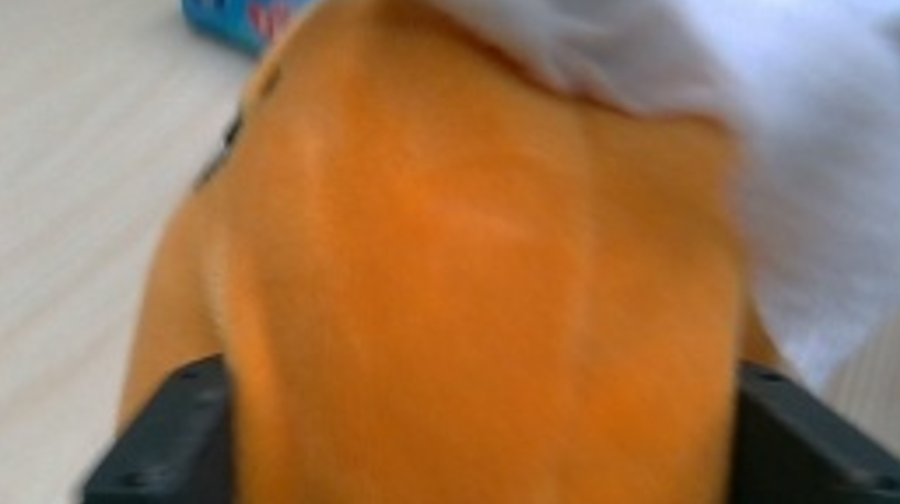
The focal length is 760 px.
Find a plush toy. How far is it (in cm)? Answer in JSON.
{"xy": [481, 288], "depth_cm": 8.0}
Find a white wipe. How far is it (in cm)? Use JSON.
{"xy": [730, 26], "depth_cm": 9.4}
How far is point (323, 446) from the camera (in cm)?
7.9
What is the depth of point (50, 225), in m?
0.28
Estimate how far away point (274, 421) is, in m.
0.08
